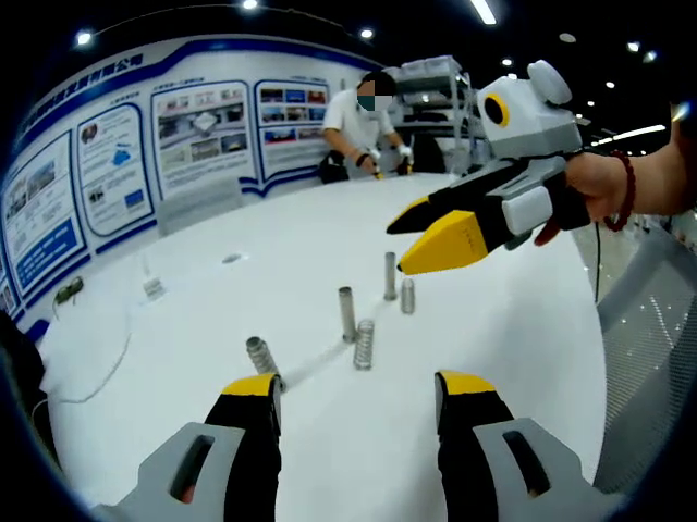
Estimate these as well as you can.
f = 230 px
* **distance camera to the person located at (366, 125):** 1327 mm
* **distance camera to the point at (477, 129):** 2556 mm
* **depth to the spring located at (260, 353):** 144 mm
* **direct distance the spring located at (260, 353)–the person located at (366, 125):** 1555 mm
* **the point at (304, 161)–the point at (426, 194) distance:** 1937 mm
* **shallower of the point at (428, 406) and the point at (373, 197):** the point at (428, 406)
* **depth diff the point at (304, 161) - the point at (195, 157):** 865 mm
